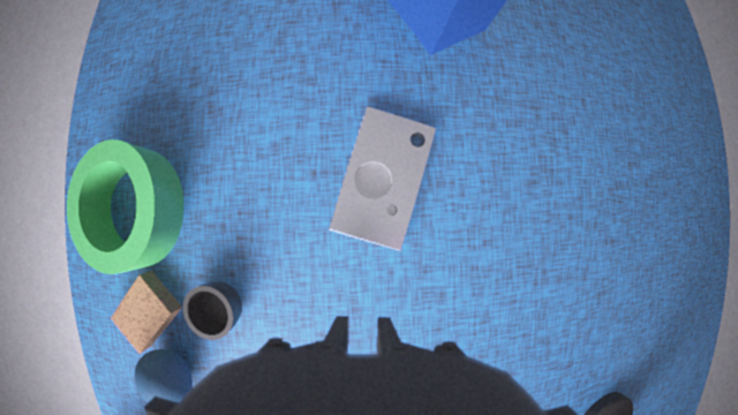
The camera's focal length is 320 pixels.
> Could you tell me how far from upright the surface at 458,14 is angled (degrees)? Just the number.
0
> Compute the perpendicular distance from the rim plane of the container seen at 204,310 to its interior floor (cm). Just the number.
2.6
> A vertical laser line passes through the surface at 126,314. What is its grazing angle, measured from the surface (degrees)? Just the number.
90
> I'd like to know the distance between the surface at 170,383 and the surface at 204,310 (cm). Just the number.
7.4
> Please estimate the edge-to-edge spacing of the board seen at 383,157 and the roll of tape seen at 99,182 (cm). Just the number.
13.4
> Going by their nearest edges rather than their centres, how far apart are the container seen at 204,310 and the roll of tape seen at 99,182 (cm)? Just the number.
4.5
